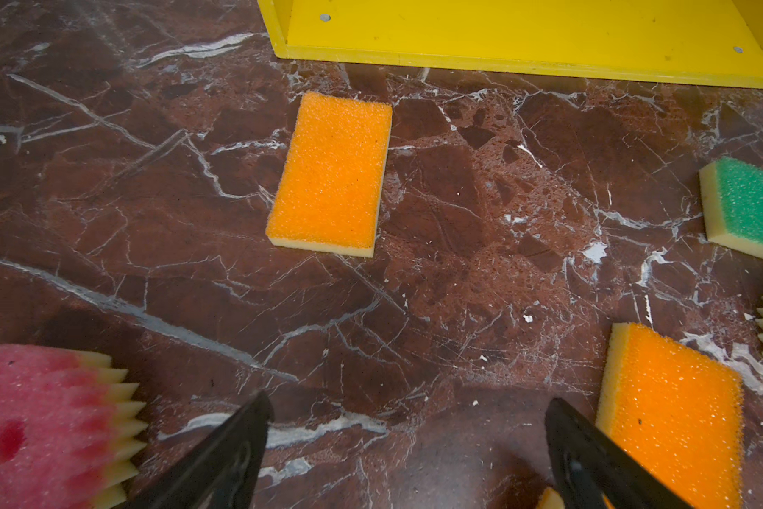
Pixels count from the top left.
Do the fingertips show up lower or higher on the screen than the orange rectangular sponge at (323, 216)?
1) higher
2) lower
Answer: 2
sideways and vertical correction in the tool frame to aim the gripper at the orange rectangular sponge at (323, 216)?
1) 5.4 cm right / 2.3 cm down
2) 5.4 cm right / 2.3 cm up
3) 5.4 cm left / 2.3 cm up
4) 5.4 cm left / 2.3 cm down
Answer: 3
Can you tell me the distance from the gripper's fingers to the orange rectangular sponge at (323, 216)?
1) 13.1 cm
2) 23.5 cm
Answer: 1
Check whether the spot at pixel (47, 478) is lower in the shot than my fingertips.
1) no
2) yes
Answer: 2
